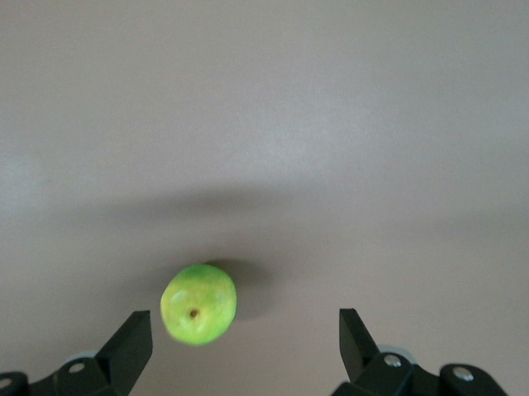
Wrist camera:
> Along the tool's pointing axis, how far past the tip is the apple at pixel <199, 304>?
15.5 cm.
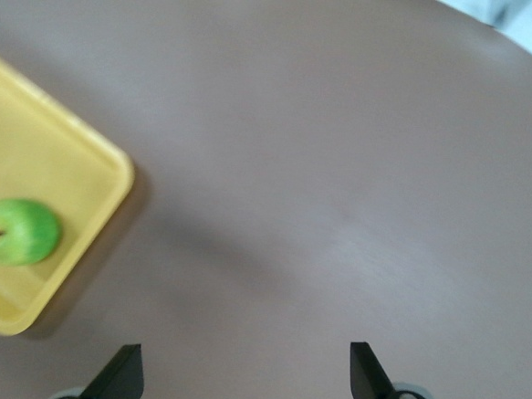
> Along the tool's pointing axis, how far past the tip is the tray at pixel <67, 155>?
30.3 cm.
